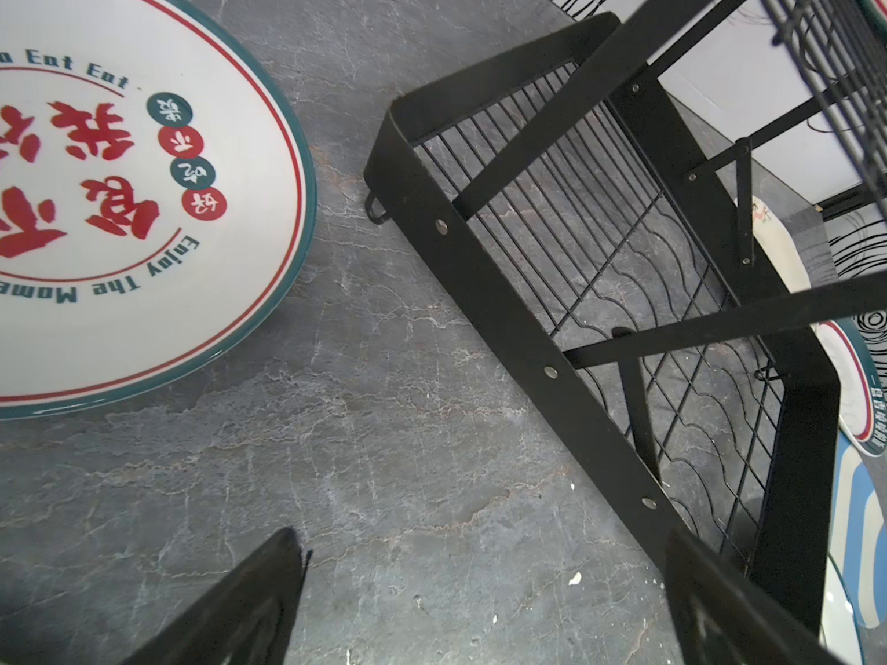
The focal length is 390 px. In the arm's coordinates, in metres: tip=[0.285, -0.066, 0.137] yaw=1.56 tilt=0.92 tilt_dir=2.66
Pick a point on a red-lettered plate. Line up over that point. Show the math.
Red-lettered plate: at (124, 203)
Going straight down, the gripper lands at: (351, 505)
Gap right in the image ≈ -0.115 m
Gap up in the image ≈ 0.127 m
Image right, in the arm's axes = (cos(yaw), sin(yaw)) = (cos(1.56), sin(1.56)) = (0.011, 1.000)
Image up, in the arm's axes = (-sin(yaw), cos(yaw)) = (-1.000, 0.011)
Move = gap right * image right + gap up * image up = -0.115 * (0.011, 1.000) + 0.127 * (-1.000, 0.011) = (-0.128, -0.114) m
Goal = tip + move = (0.285, -0.066) + (-0.128, -0.114) = (0.157, -0.180) m
Length of the move = sqrt((-0.128)^2 + (-0.114)^2) = 0.171 m
Lined up before the move (within 0.02 m)? 0.171 >= 0.02, so no
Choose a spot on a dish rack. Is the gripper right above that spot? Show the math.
Dish rack: at (568, 238)
Going straight down, the gripper lands at: (351, 505)
Gap right in the image ≈ 0.153 m
Gap up in the image ≈ 0.182 m
Image right, in the arm's axes = (cos(yaw), sin(yaw)) = (cos(1.56), sin(1.56)) = (0.011, 1.000)
Image up, in the arm's axes = (-sin(yaw), cos(yaw)) = (-1.000, 0.011)
Move = gap right * image right + gap up * image up = 0.153 * (0.011, 1.000) + 0.182 * (-1.000, 0.011) = (-0.180, 0.155) m
Goal = tip + move = (0.285, -0.066) + (-0.180, 0.155) = (0.105, 0.089) m
Length of the move = sqrt((-0.180)^2 + 0.155^2) = 0.238 m
Lined up (within 0.02 m)? 0.238 >= 0.02, so no
